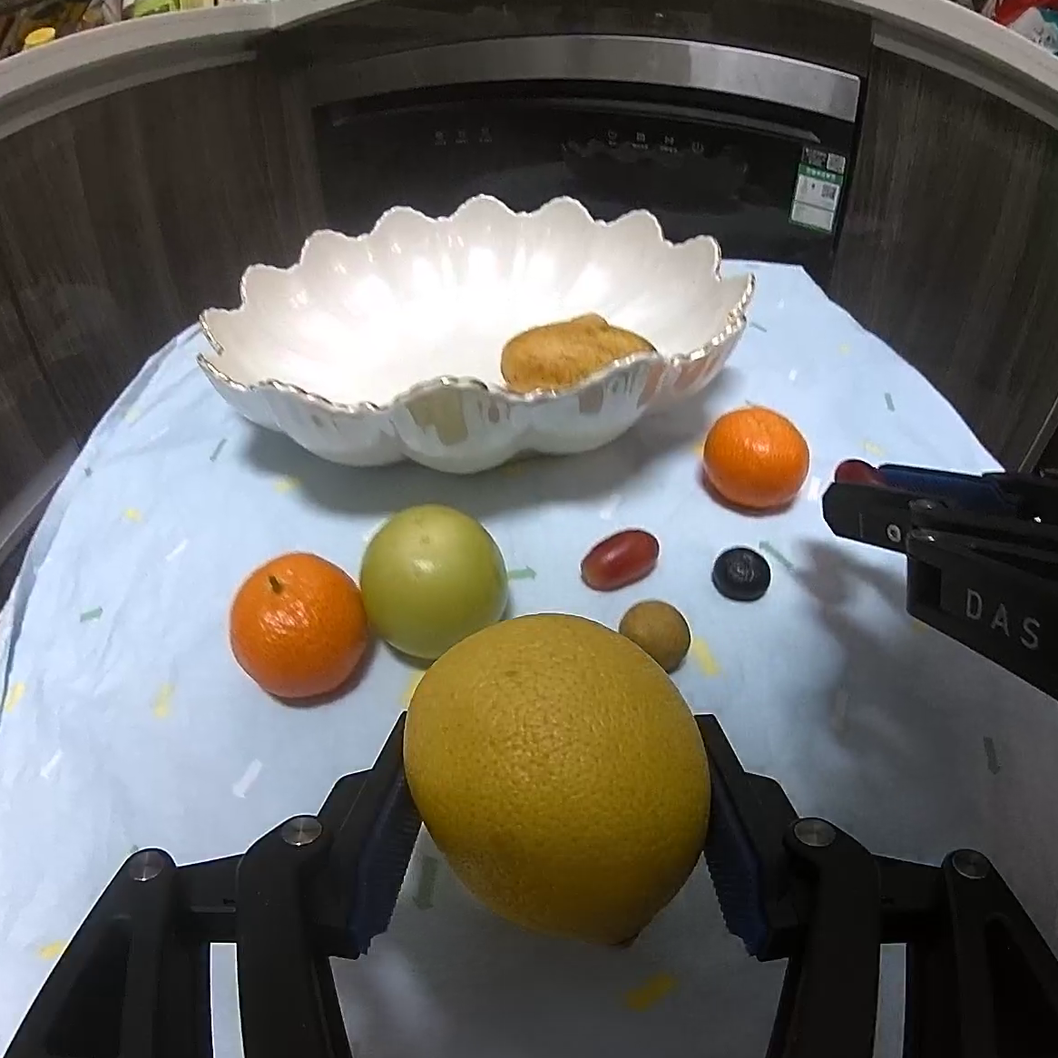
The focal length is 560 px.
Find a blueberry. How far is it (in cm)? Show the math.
Pixel: (739, 572)
Endpoints: (741, 546), (741, 602)
Apparent size = 602 - 546 = 56 px
Actual size ~ 2.1 cm
Distance = focal length * actual size / apparent size = 560 * 2.1 / 56 = 21.0 cm
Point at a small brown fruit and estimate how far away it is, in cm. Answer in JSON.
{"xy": [656, 633], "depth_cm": 16.7}
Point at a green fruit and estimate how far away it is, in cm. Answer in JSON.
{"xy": [433, 579], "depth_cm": 15.7}
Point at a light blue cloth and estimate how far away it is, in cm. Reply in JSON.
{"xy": [138, 756], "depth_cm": 14.5}
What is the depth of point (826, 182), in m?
0.374
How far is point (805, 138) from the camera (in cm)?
34.8
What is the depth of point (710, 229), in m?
0.457
